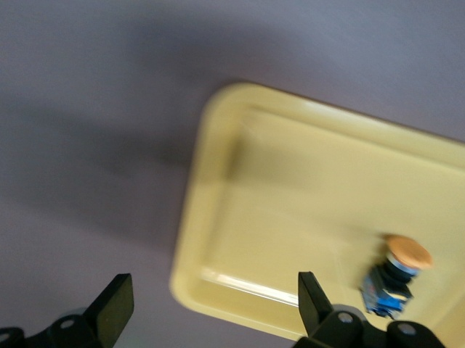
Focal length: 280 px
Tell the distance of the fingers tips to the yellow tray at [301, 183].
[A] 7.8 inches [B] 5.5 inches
[B]

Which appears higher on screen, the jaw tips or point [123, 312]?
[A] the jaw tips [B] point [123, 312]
[A]

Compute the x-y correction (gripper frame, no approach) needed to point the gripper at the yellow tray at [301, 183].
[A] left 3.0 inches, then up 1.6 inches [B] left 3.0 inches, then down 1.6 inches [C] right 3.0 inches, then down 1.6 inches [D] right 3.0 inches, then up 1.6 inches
[D]

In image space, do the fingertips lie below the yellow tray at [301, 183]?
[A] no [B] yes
[B]

